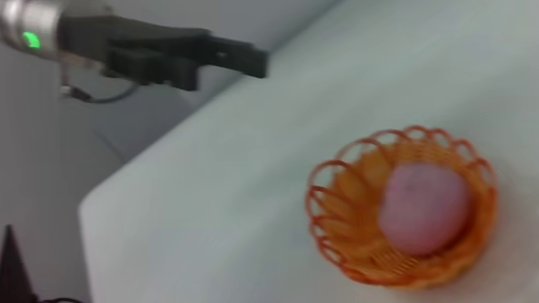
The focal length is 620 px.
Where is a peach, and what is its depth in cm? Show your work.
Pixel: (423, 207)
Edge pixels: (413, 254), (437, 165)
Size in pixels = √((437 − 413)² + (254 − 165)²) = 92 px
Actual size ≈ 7.5 cm
Distance = focal length × actual size ÷ size in pixels = 620 × 7.5 ÷ 92 = 50.5 cm
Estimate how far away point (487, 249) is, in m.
0.481
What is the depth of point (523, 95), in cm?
59.4
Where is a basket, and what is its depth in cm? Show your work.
Pixel: (340, 220)
Edge pixels: (311, 224), (497, 194)
Size in pixels = √((497 − 311)² + (224 − 194)²) = 188 px
Actual size ≈ 16.1 cm
Distance = focal length × actual size ÷ size in pixels = 620 × 16.1 ÷ 188 = 53.1 cm
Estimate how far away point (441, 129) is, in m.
0.559
